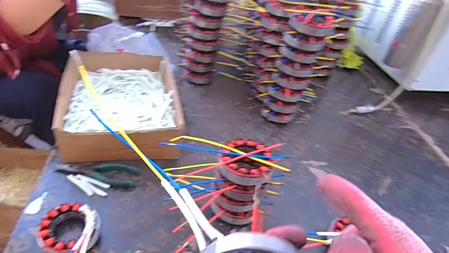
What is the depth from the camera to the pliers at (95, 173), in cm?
55.4
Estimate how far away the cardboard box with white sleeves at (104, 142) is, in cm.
67.2
